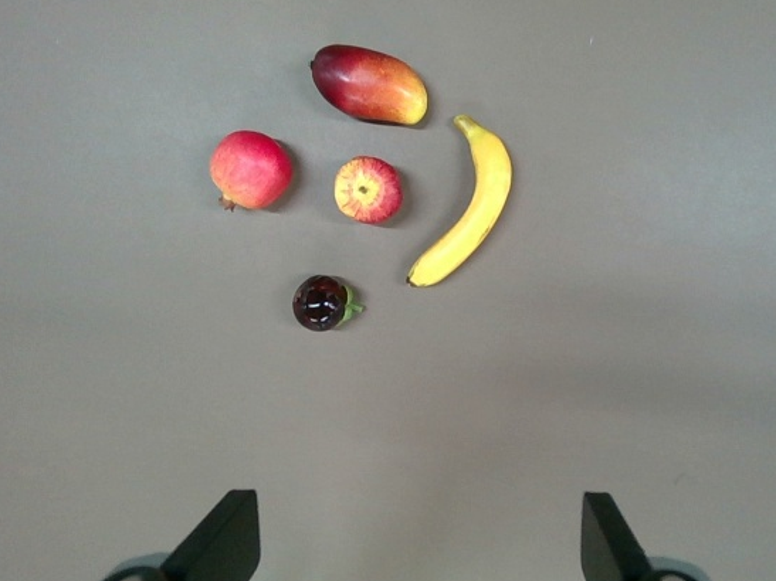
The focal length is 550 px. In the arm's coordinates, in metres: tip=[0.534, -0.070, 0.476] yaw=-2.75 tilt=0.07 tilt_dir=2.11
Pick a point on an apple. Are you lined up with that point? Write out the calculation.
Apple: pixel (369, 187)
Where the gripper would land: (441, 304)
Gap right in the image ≈ -0.069 m
Gap up in the image ≈ 0.129 m
Image right, in the arm's axes = (cos(yaw), sin(yaw)) = (cos(-2.75), sin(-2.75)) = (-0.924, -0.382)
Image up, in the arm's axes = (-sin(yaw), cos(yaw)) = (0.382, -0.924)
Move = gap right × image right + gap up × image up = -0.069 × (-0.924, -0.382) + 0.129 × (0.382, -0.924) = (0.113, -0.093) m
Target = tip + move = (0.534, -0.070) + (0.113, -0.093) = (0.647, -0.163) m
Length of the move = √(0.113² + (-0.093)²) = 0.146 m
Lined up (within 0.02 m)? 0.146 ≥ 0.02, so no
